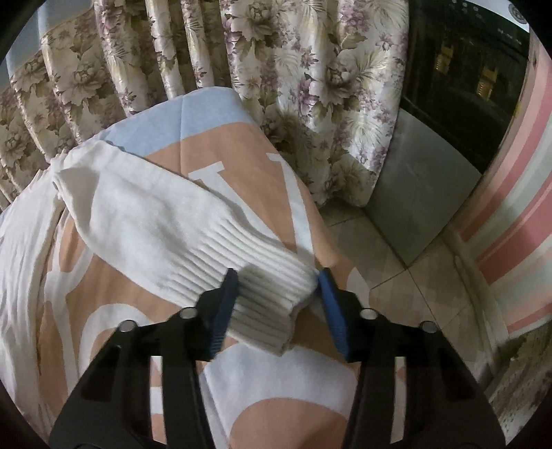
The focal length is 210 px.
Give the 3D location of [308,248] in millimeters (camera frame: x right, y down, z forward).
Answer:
(21, 18, 138)

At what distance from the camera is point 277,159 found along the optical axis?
20.6cm

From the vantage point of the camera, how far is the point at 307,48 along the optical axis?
1.213 feet

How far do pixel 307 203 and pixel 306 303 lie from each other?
0.262 feet

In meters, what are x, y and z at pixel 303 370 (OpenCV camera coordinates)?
(0.014, 0.078, 0.091)

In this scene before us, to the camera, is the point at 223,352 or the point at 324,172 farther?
the point at 324,172

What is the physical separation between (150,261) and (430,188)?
26.16 inches

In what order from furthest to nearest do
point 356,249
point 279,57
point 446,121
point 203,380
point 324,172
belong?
point 356,249, point 324,172, point 279,57, point 446,121, point 203,380

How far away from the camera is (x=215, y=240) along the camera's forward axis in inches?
5.65

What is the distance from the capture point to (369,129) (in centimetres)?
55.6

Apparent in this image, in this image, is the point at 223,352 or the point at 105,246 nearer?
the point at 223,352

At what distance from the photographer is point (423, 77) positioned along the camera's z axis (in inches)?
14.67

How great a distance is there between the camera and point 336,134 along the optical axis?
23.60 inches

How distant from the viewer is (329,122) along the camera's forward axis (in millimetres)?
532

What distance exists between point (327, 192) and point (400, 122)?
0.37 m

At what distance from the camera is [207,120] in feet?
0.86

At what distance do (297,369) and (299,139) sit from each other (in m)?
0.62
